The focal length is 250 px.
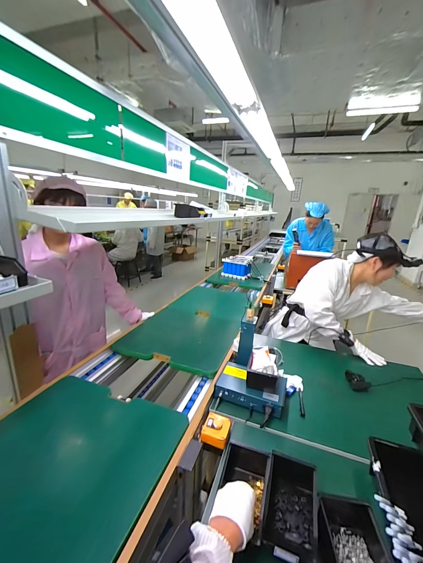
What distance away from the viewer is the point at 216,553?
0.372 meters

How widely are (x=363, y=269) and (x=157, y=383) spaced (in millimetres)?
1199

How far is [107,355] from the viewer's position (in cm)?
99.5

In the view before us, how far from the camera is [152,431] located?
859mm

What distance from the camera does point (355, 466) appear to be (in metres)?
0.668

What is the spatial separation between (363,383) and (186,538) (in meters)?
0.838

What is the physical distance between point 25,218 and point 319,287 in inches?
46.03

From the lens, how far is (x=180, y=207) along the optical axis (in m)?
1.350

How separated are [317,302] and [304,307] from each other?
0.244 ft

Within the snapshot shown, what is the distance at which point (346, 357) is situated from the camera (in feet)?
3.831

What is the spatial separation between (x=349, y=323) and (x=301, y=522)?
233.1cm

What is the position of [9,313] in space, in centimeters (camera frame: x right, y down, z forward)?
(-51.2, 8.1, 63.4)

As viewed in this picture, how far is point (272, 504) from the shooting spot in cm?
56.1

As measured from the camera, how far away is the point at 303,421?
0.802 meters

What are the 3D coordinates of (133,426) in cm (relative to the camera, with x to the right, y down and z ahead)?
(-26.0, 48.7, 83.9)

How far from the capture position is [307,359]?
3.755ft

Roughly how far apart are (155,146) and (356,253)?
52.84 inches

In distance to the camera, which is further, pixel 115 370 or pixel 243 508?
pixel 115 370

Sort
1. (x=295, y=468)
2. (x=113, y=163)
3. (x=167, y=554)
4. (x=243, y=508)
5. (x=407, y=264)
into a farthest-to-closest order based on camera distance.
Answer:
(x=407, y=264) > (x=113, y=163) > (x=295, y=468) > (x=243, y=508) > (x=167, y=554)

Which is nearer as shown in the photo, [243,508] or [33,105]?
[243,508]

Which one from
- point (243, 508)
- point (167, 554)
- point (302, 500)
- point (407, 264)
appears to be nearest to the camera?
point (167, 554)

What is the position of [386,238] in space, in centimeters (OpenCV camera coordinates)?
(82.3, -20.2, 118.1)

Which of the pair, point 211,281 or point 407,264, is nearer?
point 407,264
